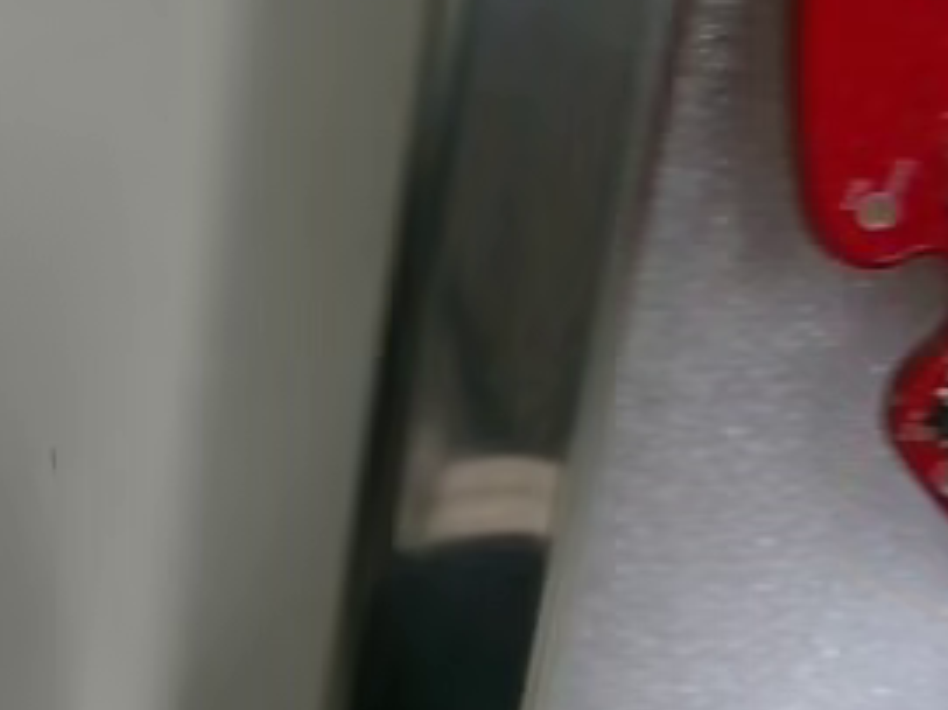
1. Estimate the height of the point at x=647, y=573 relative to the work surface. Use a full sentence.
The point at x=647, y=573 is 0.0 centimetres above the work surface.
